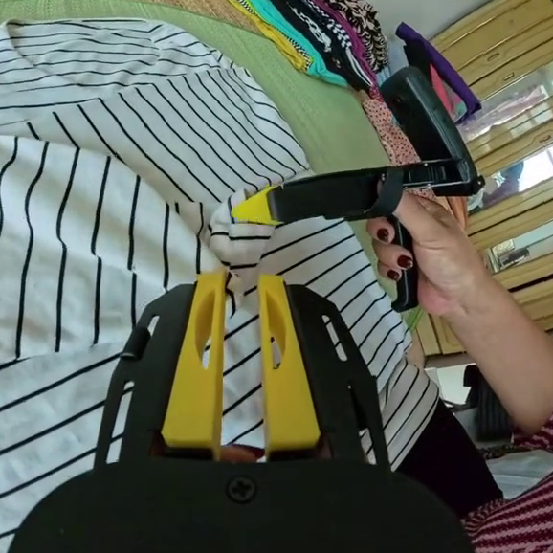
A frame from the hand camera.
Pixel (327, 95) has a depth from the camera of 62.0 centimetres.
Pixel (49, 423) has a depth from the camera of 10.7 centimetres.
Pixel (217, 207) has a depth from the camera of 25.0 centimetres.
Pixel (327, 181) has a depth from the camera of 15.3 centimetres.
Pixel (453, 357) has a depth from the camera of 173.7 centimetres.
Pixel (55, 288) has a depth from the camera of 13.6 centimetres.
